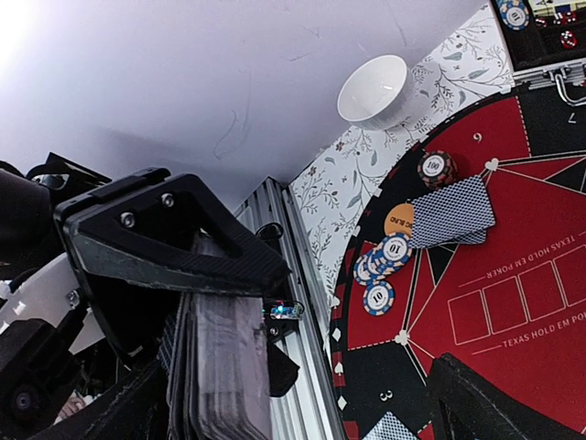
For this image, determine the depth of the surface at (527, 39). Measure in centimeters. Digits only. 27.5
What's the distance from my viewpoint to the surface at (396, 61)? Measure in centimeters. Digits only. 37.8
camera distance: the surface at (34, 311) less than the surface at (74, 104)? Yes.
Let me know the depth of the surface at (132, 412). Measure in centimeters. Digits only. 7.2
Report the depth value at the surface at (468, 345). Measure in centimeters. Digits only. 24.1
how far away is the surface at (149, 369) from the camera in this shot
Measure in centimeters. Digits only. 8.6
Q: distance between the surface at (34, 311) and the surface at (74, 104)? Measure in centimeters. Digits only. 47.3
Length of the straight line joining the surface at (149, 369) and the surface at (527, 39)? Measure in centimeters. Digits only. 48.0
